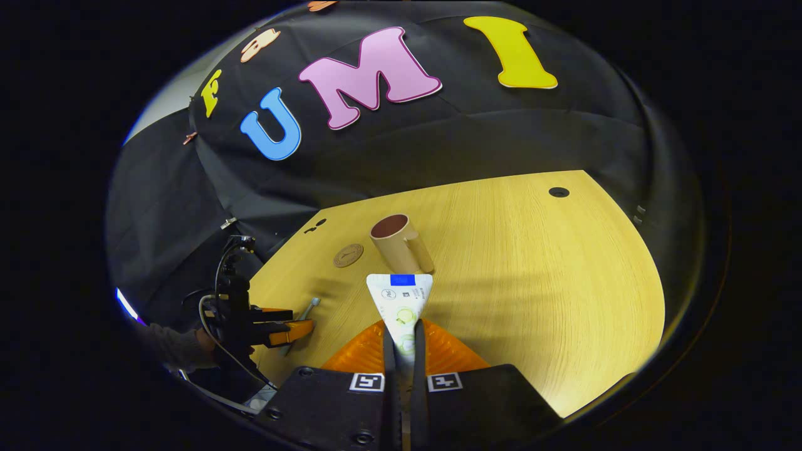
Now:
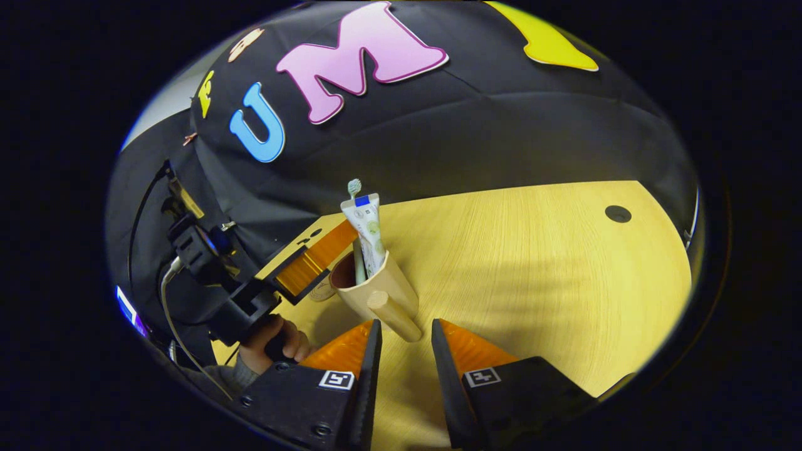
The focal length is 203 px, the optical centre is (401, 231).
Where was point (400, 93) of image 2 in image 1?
[404, 110]
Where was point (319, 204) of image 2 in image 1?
[321, 199]
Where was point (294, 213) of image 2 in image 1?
[296, 208]
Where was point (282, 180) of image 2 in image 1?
[287, 177]
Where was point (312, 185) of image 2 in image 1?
[319, 180]
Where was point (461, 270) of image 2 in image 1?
[451, 230]
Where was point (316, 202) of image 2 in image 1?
[318, 197]
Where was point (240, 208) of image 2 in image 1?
[241, 204]
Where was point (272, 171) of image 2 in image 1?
[278, 170]
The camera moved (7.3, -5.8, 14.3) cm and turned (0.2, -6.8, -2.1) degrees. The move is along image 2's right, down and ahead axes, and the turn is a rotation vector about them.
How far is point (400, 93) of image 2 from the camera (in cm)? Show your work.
In image 1: (404, 110)
Lens distortion: too large to triangulate
Estimated depth ≈ 29.6 cm
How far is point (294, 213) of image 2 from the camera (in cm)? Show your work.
In image 1: (296, 208)
Lens distortion: too large to triangulate
Estimated depth ≈ 84.1 cm
